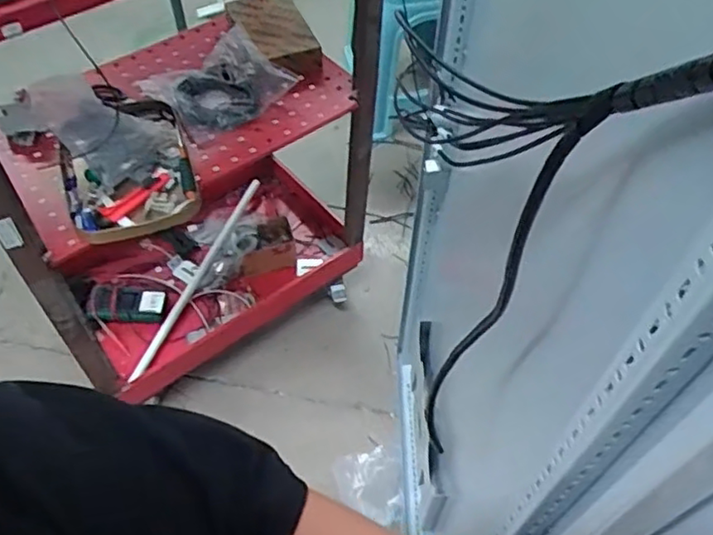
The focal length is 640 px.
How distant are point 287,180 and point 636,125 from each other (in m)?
1.360

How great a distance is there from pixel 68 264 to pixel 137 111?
488 mm

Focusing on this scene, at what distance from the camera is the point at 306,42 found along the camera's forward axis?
1.172 m

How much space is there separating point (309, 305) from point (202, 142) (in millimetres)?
586

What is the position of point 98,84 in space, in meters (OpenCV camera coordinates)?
(-0.461, -0.327, 1.142)

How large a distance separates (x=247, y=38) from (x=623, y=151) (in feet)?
3.202

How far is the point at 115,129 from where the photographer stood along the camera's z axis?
3.399 feet

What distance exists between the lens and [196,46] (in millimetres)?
1238

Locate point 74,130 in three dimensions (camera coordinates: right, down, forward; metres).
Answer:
(-0.457, -0.222, 1.039)

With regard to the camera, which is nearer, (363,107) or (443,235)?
(443,235)

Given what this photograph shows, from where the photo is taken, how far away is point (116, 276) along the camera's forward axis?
1453mm

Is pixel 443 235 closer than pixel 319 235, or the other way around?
pixel 443 235

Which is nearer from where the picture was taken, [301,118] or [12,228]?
[12,228]

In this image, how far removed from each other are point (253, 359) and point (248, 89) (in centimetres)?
63.4

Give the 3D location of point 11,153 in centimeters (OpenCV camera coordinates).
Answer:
(-56.4, -18.6, 104.6)

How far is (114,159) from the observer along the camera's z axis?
3.390ft

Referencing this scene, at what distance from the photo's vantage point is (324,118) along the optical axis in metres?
1.133

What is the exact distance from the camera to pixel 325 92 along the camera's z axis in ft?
3.928

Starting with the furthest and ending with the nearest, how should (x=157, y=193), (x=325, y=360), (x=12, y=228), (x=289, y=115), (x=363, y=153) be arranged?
(x=325, y=360), (x=363, y=153), (x=289, y=115), (x=157, y=193), (x=12, y=228)

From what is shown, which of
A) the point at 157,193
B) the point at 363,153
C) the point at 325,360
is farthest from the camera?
the point at 325,360

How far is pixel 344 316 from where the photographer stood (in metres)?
1.580

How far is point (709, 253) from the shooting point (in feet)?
0.643

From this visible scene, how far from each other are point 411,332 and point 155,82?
641 millimetres
